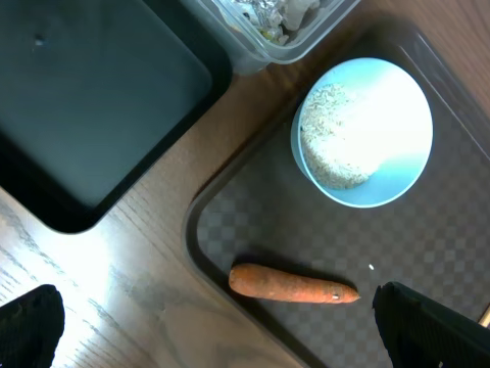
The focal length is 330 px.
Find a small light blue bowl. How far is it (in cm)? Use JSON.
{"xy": [362, 129], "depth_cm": 30.3}
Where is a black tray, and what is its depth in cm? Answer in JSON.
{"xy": [41, 92], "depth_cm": 26.6}
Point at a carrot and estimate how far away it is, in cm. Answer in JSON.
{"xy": [290, 284], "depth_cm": 29.0}
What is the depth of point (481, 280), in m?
0.35
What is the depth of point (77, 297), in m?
0.29
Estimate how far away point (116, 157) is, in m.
0.28
